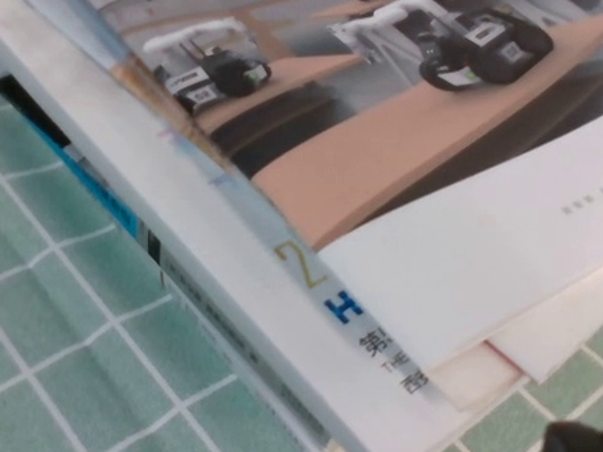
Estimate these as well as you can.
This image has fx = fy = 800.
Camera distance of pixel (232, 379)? Approx. 28.3 cm.
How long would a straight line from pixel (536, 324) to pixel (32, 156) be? Approx. 21.6 cm.
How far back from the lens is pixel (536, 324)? Approx. 21.8 cm.
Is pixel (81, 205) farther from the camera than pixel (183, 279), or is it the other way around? Pixel (81, 205).
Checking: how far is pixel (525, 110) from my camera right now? Approx. 26.9 cm.
